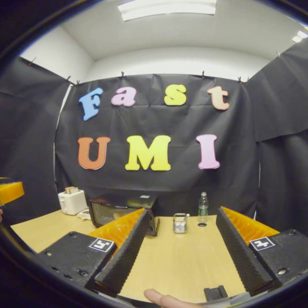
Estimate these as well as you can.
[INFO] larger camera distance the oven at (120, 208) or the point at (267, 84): point at (267, 84)
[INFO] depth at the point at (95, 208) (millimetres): 628
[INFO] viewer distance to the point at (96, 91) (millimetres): 1120
